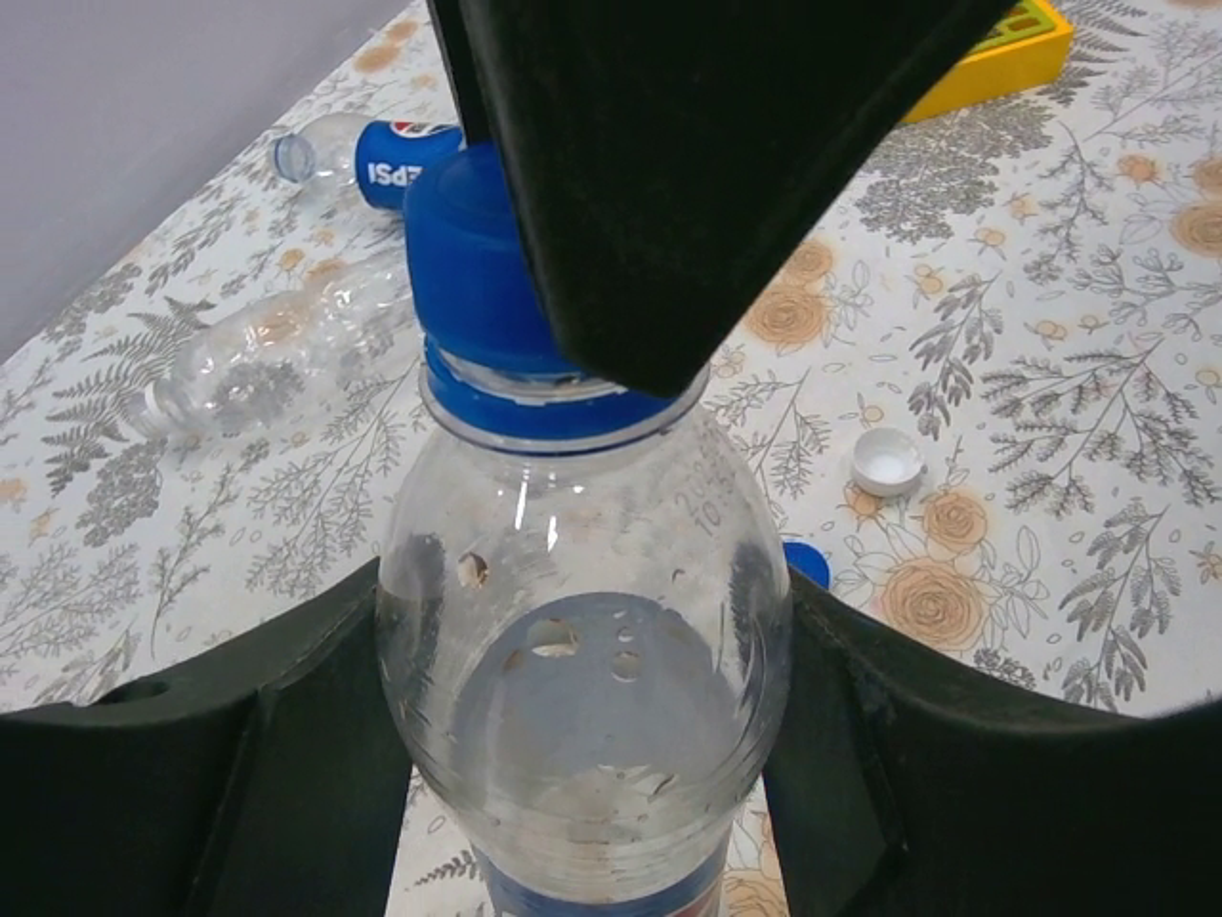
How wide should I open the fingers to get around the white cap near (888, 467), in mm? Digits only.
31
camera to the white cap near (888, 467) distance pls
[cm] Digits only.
34.3
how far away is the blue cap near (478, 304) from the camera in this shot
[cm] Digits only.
6.8
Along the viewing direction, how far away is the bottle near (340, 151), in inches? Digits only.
20.3
